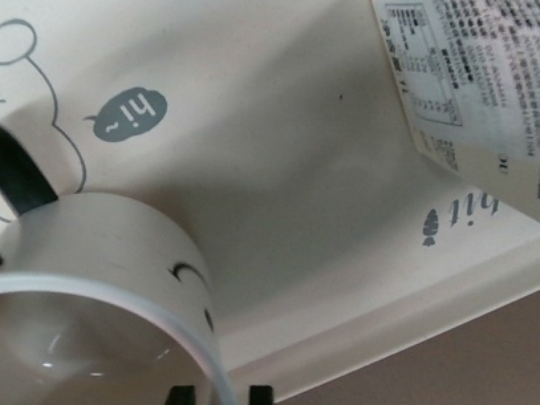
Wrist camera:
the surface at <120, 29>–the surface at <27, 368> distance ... 13.1cm
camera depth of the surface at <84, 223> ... 15.5cm
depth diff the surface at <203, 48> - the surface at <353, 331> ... -5.5cm
